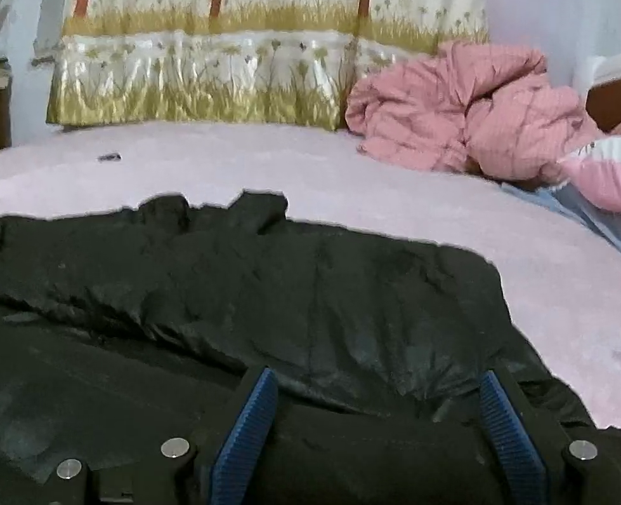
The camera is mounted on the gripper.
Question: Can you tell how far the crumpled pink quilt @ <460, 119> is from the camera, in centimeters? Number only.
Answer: 87.6

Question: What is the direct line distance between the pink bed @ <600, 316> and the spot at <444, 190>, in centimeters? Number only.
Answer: 42.6

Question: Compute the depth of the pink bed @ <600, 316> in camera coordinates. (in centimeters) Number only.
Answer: 29.8

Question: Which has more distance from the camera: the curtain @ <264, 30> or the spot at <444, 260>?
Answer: curtain @ <264, 30>

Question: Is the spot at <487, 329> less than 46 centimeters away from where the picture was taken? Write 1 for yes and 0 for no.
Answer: 1

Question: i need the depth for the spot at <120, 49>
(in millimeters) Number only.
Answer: 1138

